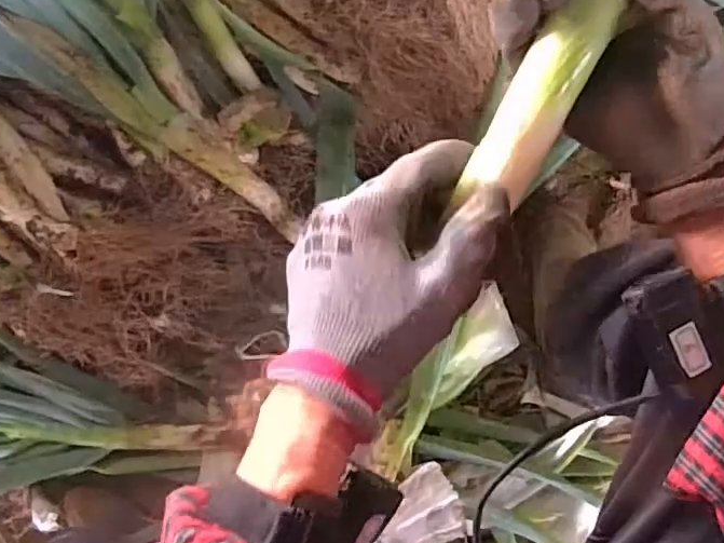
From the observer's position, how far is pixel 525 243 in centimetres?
79.5

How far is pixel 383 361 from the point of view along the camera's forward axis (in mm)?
279

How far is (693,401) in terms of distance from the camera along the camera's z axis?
0.287m

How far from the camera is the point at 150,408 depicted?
2.521 ft

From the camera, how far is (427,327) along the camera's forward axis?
278 mm

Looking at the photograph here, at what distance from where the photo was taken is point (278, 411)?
0.952ft

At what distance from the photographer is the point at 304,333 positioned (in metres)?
0.299

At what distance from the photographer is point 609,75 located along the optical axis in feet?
0.979

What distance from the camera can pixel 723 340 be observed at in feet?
0.928
